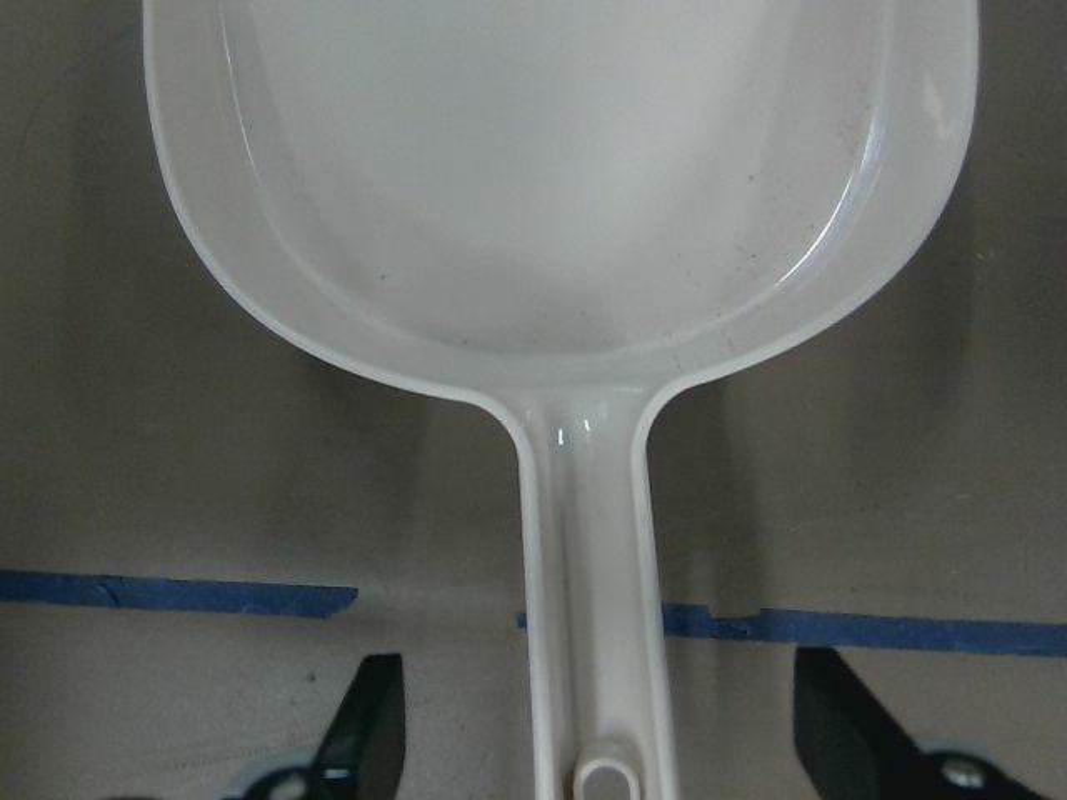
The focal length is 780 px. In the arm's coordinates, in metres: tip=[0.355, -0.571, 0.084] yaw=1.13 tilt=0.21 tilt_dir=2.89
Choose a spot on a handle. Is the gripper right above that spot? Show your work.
Handle: at (586, 552)
Where the gripper would land: (593, 668)
Error right in the picture ~ -0.001 m
Error up in the picture ~ 0.025 m
Picture right, in the arm's axes = (cos(yaw), sin(yaw)) = (cos(1.13), sin(1.13)) = (0.427, 0.904)
Picture up, in the arm's axes = (-sin(yaw), cos(yaw)) = (-0.904, 0.427)
Move = error right * picture right + error up * picture up = -0.001 * (0.427, 0.904) + 0.025 * (-0.904, 0.427) = (-0.023, 0.010) m
Target = tip + move = (0.355, -0.571) + (-0.023, 0.010) = (0.332, -0.561) m
Distance to move = sqrt((-0.023)**2 + 0.010**2) = 0.025 m
Lined up (within 0.02 m)? 0.025 >= 0.02, so no
